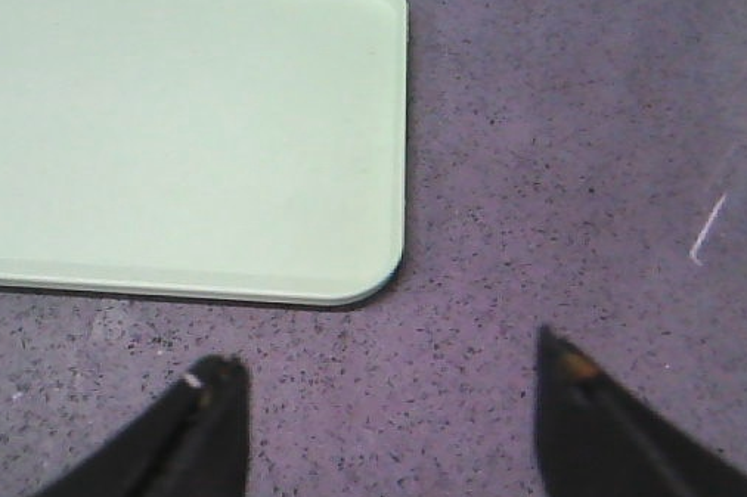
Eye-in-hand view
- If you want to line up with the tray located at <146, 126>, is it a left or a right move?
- Left.
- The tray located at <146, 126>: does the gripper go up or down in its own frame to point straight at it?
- Down.
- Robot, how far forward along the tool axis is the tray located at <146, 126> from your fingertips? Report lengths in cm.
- 28.4 cm.
